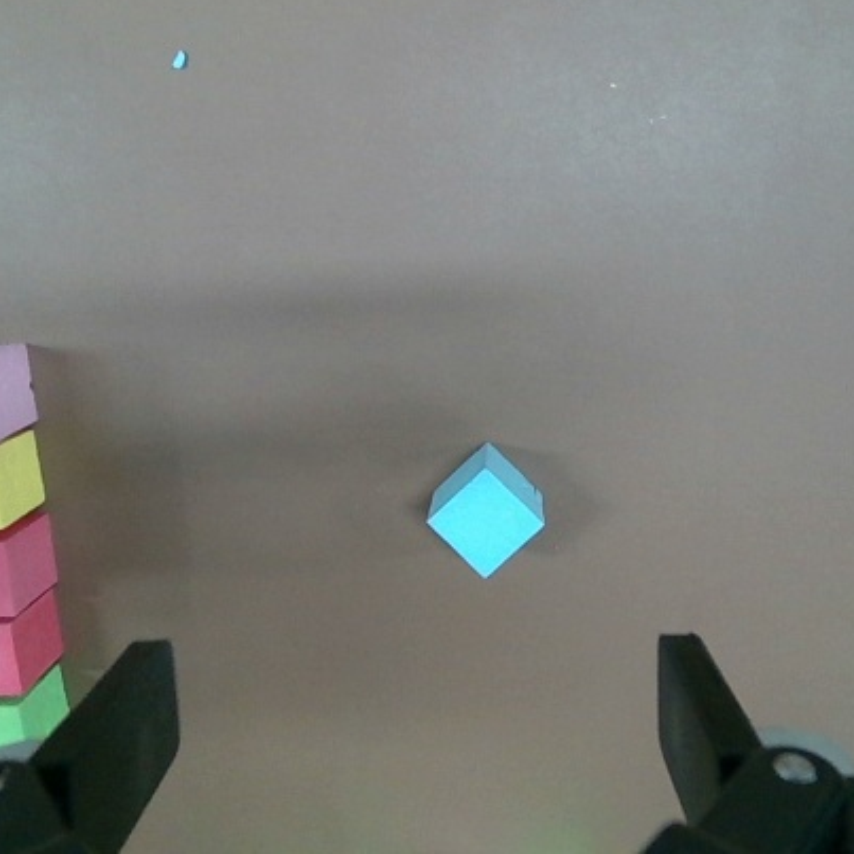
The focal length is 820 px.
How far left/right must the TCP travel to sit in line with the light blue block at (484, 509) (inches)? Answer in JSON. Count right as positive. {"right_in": 0.9}
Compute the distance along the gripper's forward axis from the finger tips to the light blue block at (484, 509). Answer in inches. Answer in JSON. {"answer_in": 15.5}
